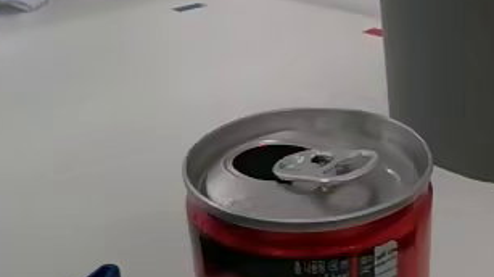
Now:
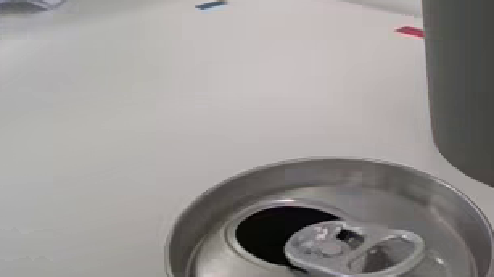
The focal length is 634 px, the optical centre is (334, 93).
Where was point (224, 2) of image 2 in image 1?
[200, 5]
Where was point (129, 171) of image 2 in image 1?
[108, 156]
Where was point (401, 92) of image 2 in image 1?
[366, 87]
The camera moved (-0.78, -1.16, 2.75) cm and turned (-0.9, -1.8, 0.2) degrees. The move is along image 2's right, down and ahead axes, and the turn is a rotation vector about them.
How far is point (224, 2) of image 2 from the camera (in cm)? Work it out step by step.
Match in image 1: (200, 5)
Lens distortion: small
Without the rotation = (200, 5) rotated by (0.9, 1.8, -0.2) degrees = (220, -4)
Shift in y = -4 − 2 = -6 px, too small to triangulate
Depth ≈ 68.3 cm
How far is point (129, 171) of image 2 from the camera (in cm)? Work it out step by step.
Match in image 1: (108, 156)
Lens distortion: small
Without the rotation = (108, 156) rotated by (0.9, 1.8, -0.2) degrees = (131, 146)
Shift in y = 146 − 171 = -25 px
Pixels from centre = 146 − 93 = 53 px
Depth = (focal length × move down − pixels from centre × move ahead) / shift = (634 × (-1.16) − 53 × 2.75) / (-25) = (-735.44 − 145.75) / (-25) = -881.19 / (-25) = 35.2 cm
